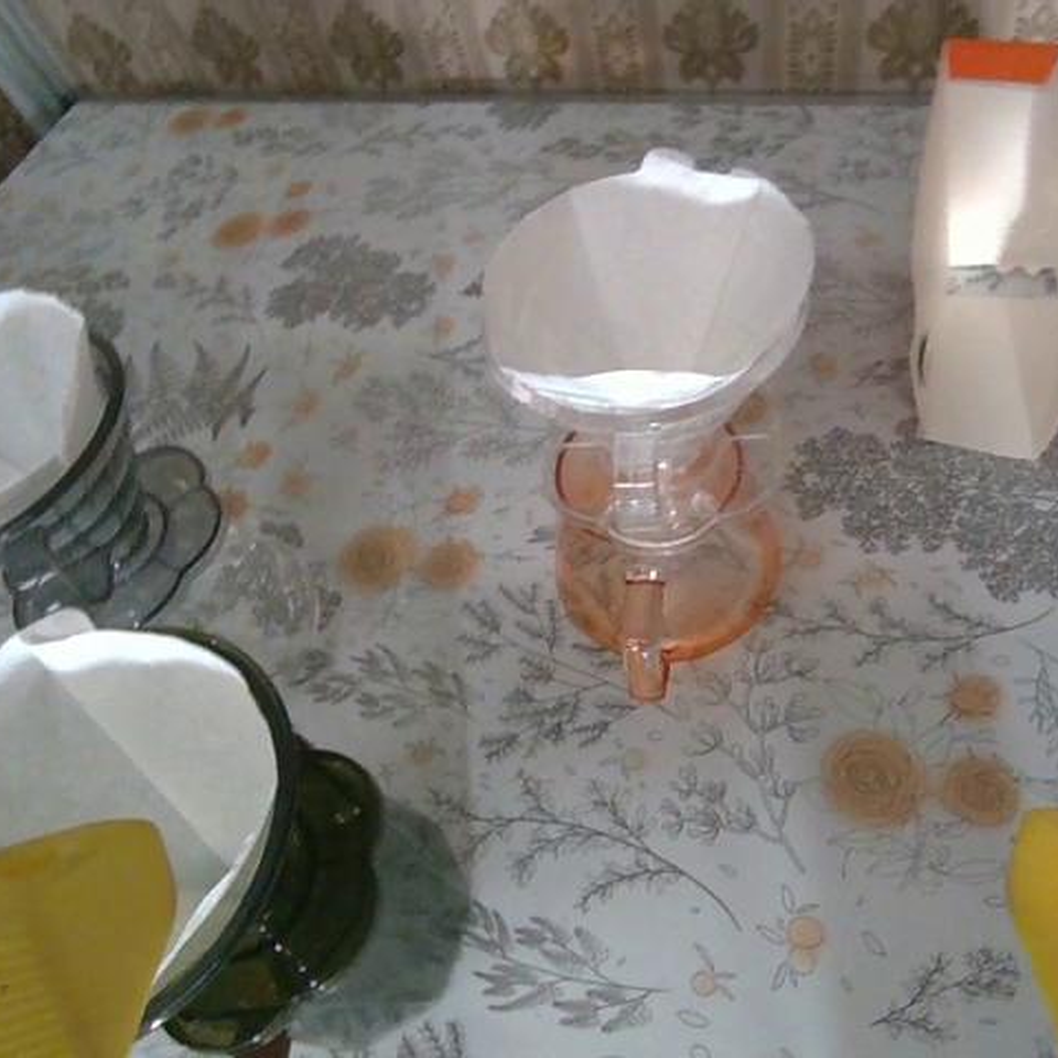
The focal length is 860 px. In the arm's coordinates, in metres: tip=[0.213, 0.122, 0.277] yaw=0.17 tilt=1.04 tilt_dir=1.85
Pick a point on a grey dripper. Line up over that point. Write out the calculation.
Grey dripper: pixel (122, 519)
Going straight down, the gripper lands at: (729, 1029)
Gap right in the image ≈ -0.197 m
Gap up in the image ≈ 0.162 m
Image right, in the arm's axes = (cos(yaw), sin(yaw)) = (cos(0.17), sin(0.17)) = (0.986, 0.169)
Image up, in the arm's axes = (-sin(yaw), cos(yaw)) = (-0.169, 0.986)
Move = gap right × image right + gap up × image up = -0.197 × (0.986, 0.169) + 0.162 × (-0.169, 0.986) = (-0.222, 0.126) m
Target = tip + move = (0.213, 0.122) + (-0.222, 0.126) = (-0.009, 0.248) m
Length of the move = √((-0.222)² + 0.126²) = 0.255 m
Lined up before moving (within 0.02 m)? 0.255 ≥ 0.02, so no
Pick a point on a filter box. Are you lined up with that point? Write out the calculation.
Filter box: pixel (997, 254)
Going straight down, the gripper lands at: (729, 1029)
Gap right in the image ≈ 0.146 m
Gap up in the image ≈ 0.266 m
Image right, in the arm's axes = (cos(yaw), sin(yaw)) = (cos(0.17), sin(0.17)) = (0.986, 0.169)
Image up, in the arm's axes = (-sin(yaw), cos(yaw)) = (-0.169, 0.986)
Move = gap right × image right + gap up × image up = 0.146 × (0.986, 0.169) + 0.266 × (-0.169, 0.986) = (0.099, 0.287) m
Target = tip + move = (0.213, 0.122) + (0.099, 0.287) = (0.312, 0.409) m
Length of the move = √(0.099² + 0.287²) = 0.304 m
Lined up (within 0.02 m)? 0.304 ≥ 0.02, so no
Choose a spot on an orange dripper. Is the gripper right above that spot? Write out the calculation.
Orange dripper: pixel (657, 563)
Going straight down, the gripper lands at: (729, 1029)
Gap right in the image ≈ -0.005 m
Gap up in the image ≈ 0.149 m
Image right, in the arm's axes = (cos(yaw), sin(yaw)) = (cos(0.17), sin(0.17)) = (0.986, 0.169)
Image up, in the arm's axes = (-sin(yaw), cos(yaw)) = (-0.169, 0.986)
Move = gap right × image right + gap up × image up = -0.005 × (0.986, 0.169) + 0.149 × (-0.169, 0.986) = (-0.030, 0.146) m
Target = tip + move = (0.213, 0.122) + (-0.030, 0.146) = (0.183, 0.268) m
Length of the move = √((-0.030)² + 0.146²) = 0.149 m
Lined up (within 0.02 m)? 0.149 ≥ 0.02, so no
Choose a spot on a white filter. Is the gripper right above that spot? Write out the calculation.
White filter: pixel (644, 287)
Going straight down, the gripper lands at: (729, 1029)
Gap right in the image ≈ 0.005 m, ignoring height (the point only appears left of the landing spot because of the viewpoint)
Gap up in the image ≈ 0.212 m
Image right, in the arm's axes = (cos(yaw), sin(yaw)) = (cos(0.17), sin(0.17)) = (0.986, 0.169)
Image up, in the arm's axes = (-sin(yaw), cos(yaw)) = (-0.169, 0.986)
Move = gap right × image right + gap up × image up = 0.005 × (0.986, 0.169) + 0.212 × (-0.169, 0.986) = (-0.031, 0.210) m
Target = tip + move = (0.213, 0.122) + (-0.031, 0.210) = (0.182, 0.332) m
Length of the move = √((-0.031)² + 0.210²) = 0.212 m
Lined up (within 0.02 m)? 0.212 ≥ 0.02, so no
